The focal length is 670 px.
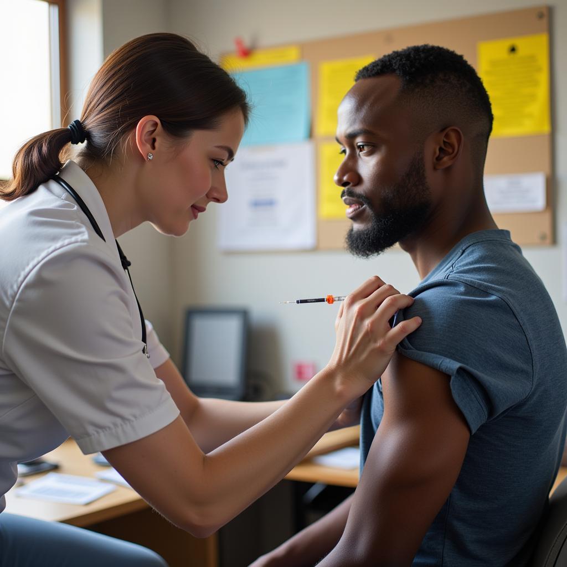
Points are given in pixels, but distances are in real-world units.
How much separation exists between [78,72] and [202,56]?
1.54m

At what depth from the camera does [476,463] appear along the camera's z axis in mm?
988

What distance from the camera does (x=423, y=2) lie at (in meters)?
2.30

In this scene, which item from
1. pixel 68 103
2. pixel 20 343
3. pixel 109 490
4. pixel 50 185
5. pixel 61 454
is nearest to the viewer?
pixel 20 343

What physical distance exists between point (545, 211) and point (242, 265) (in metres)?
1.15

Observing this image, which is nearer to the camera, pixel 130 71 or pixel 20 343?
pixel 20 343

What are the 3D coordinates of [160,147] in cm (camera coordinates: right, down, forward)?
(-20, -23, 112)

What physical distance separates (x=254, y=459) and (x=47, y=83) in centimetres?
207

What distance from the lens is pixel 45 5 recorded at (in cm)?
253

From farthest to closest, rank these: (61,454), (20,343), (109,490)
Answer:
(61,454) → (109,490) → (20,343)

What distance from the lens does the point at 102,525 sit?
7.09ft

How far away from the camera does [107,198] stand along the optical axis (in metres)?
1.15

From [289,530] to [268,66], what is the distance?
182 cm

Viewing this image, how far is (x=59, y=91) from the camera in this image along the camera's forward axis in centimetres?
257

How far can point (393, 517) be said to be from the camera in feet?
3.03

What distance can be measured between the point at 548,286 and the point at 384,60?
3.90 ft

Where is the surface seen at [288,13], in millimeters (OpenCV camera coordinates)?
(20, -1022, 2541)

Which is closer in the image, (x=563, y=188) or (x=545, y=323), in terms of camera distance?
(x=545, y=323)

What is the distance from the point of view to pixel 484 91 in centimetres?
128

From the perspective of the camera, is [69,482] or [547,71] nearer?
[69,482]

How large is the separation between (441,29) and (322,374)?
1.65 metres

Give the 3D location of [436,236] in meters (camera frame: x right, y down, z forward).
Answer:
(0.28, -0.08, 1.21)

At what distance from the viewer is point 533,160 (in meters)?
2.14
